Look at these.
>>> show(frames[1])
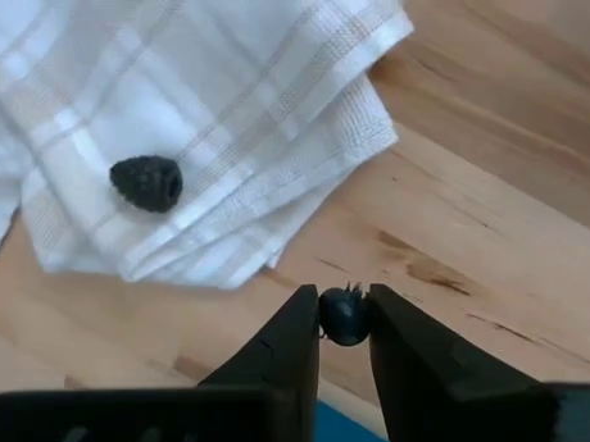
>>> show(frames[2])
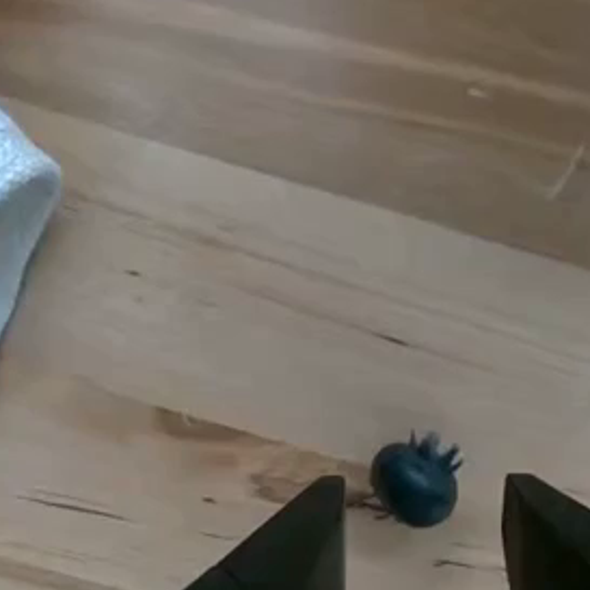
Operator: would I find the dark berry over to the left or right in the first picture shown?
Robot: Left
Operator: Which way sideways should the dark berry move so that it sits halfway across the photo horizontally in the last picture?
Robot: Left
